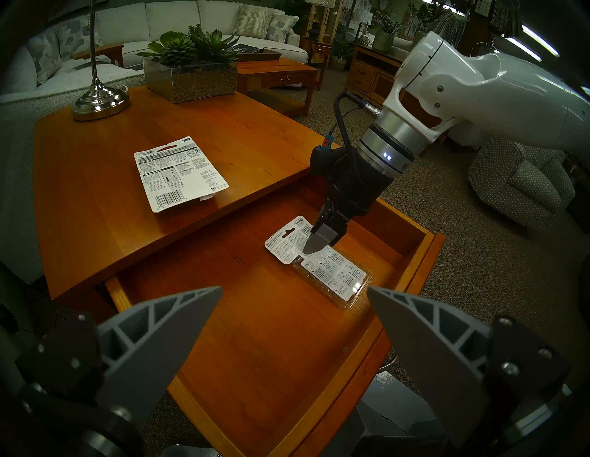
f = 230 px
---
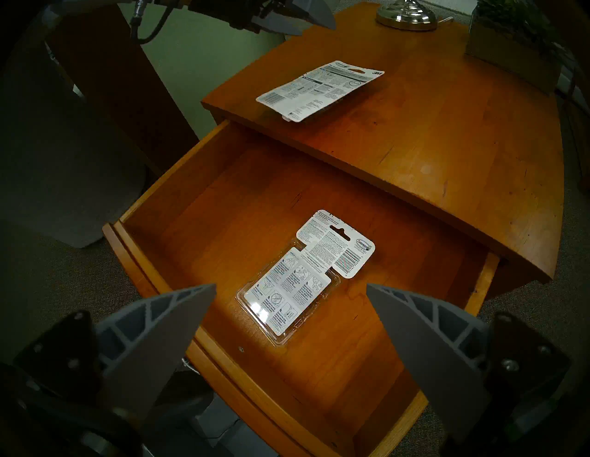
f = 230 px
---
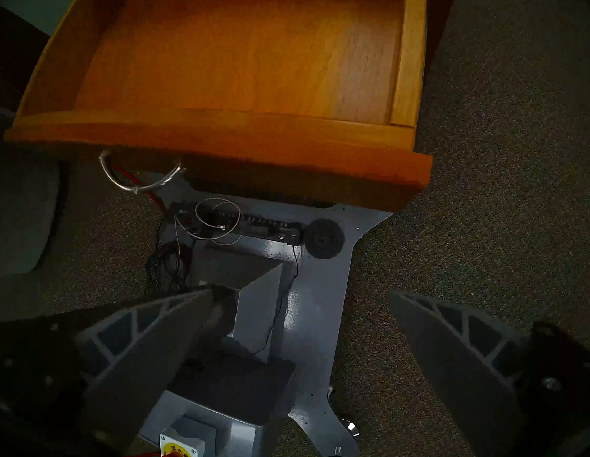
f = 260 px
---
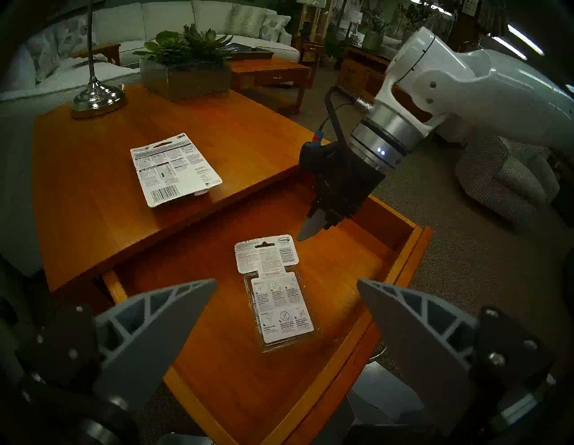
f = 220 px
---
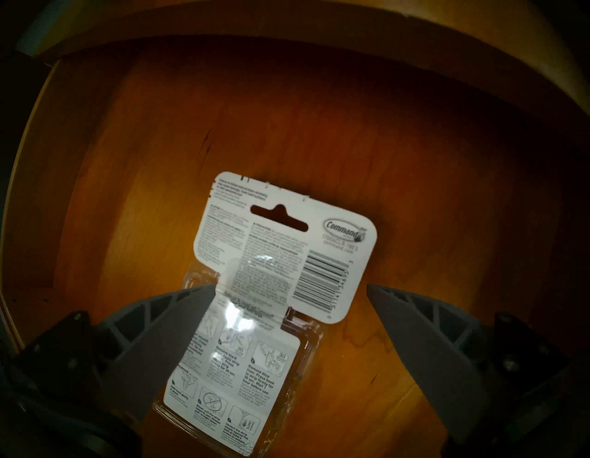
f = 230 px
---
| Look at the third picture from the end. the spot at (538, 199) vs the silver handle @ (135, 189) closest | the silver handle @ (135, 189) |
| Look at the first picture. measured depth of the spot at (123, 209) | 27 centimetres |
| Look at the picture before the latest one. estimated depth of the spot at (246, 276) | 35 centimetres |
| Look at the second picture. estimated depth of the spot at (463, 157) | 24 centimetres |
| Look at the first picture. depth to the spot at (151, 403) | 6 centimetres |
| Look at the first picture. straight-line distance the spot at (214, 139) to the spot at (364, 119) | 260 centimetres |
